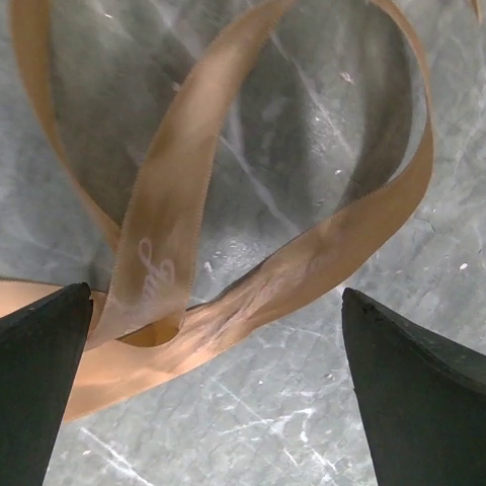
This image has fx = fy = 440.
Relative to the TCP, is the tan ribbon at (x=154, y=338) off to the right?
Nope
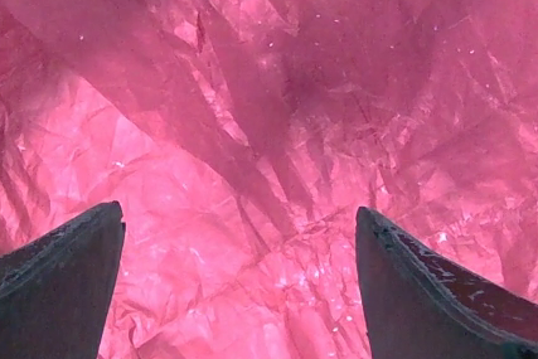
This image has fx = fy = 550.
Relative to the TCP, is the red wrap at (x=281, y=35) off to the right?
Yep
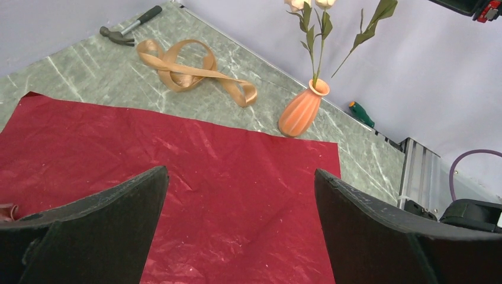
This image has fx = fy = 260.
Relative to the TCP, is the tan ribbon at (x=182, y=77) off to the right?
Nope
